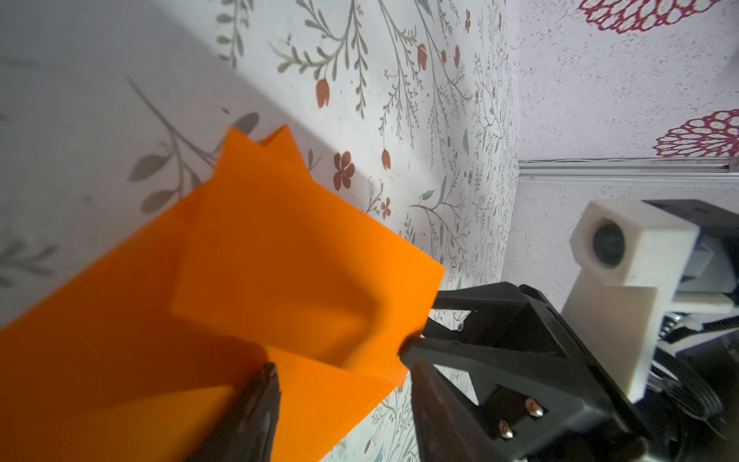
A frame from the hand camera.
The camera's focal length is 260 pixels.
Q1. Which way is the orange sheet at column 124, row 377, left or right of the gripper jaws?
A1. Left.

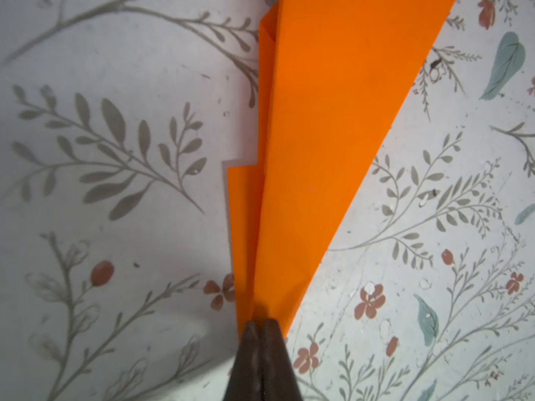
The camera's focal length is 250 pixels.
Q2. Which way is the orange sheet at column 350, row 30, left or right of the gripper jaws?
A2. Right.

